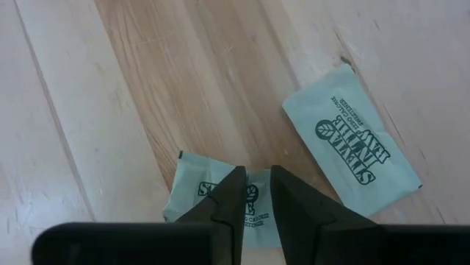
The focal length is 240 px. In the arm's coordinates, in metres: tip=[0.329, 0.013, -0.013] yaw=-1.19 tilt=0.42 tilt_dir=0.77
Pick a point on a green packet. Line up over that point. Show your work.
Green packet: pixel (330, 110)
Going straight down, the gripper lands at: (258, 174)
Offset right in the image: about 0.032 m
Offset up in the image: about 0.028 m
Image right, in the arm's axes = (cos(yaw), sin(yaw)) = (cos(-1.19), sin(-1.19)) = (0.372, -0.928)
Image up, in the arm's axes = (-sin(yaw), cos(yaw)) = (0.928, 0.372)
Move = offset right * image right + offset up * image up = 0.032 * (0.372, -0.928) + 0.028 * (0.928, 0.372) = (0.038, -0.019) m
New position = tip + move = (0.329, 0.013) + (0.038, -0.019) = (0.367, -0.006) m
Distance to move = sqrt(0.038^2 + (-0.019)^2) = 0.042 m
Lined up already (within 0.02 m)? 0.042 >= 0.02, so no
